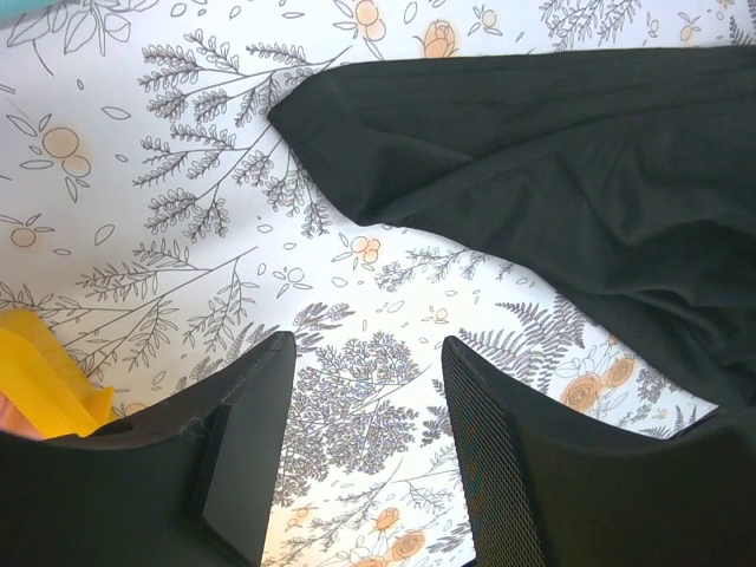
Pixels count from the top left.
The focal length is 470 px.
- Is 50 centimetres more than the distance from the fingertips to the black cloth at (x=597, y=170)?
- Yes.
